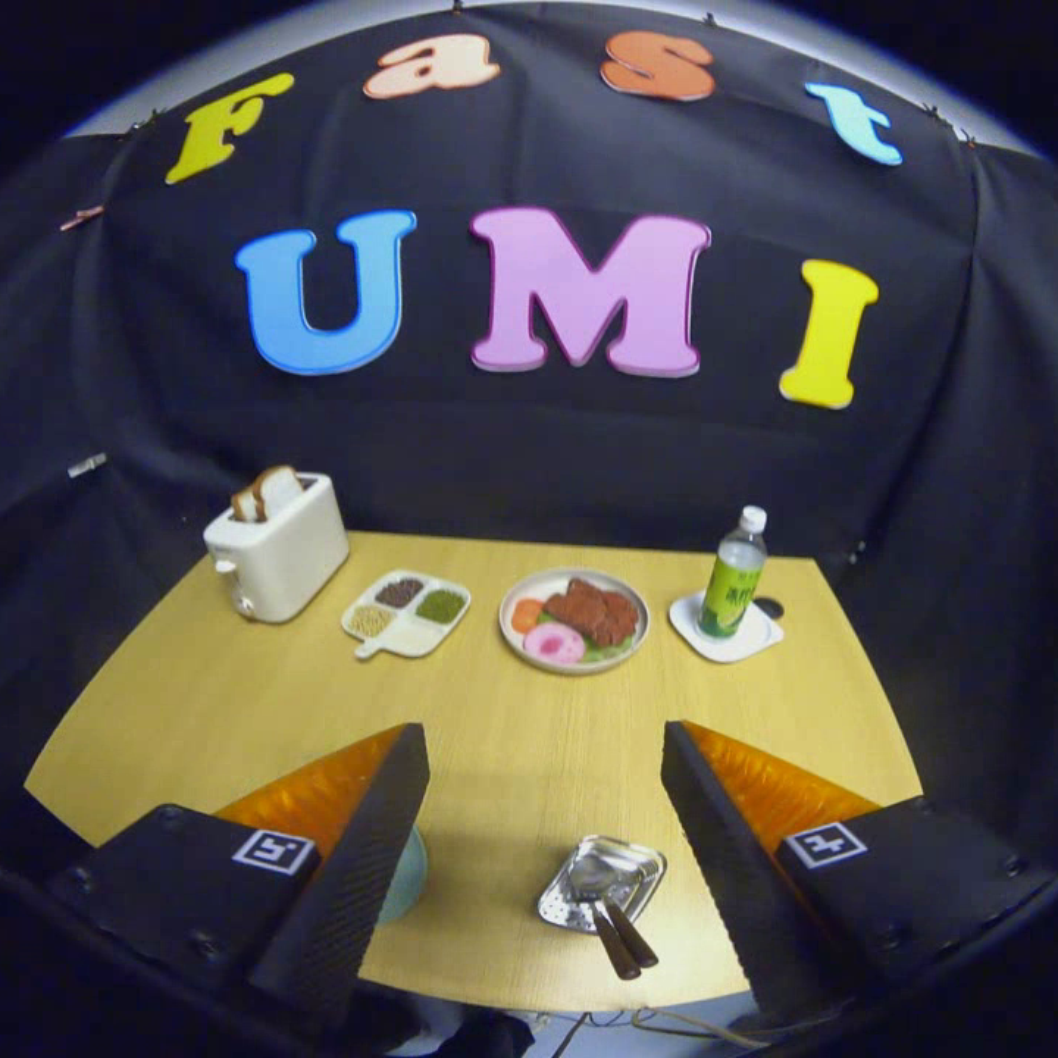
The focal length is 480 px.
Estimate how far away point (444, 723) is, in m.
0.503
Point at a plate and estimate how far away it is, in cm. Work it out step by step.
Location: (540, 585)
Edge pixels: (500, 620), (650, 620)
Size in the image = 650 − 500 = 150 px
Actual size ≈ 20.2 cm
Depth = focal length × actual size / size in the image = 480 × 20.2 / 150 = 64.6 cm
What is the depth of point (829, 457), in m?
0.746
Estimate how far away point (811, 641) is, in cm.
57.6
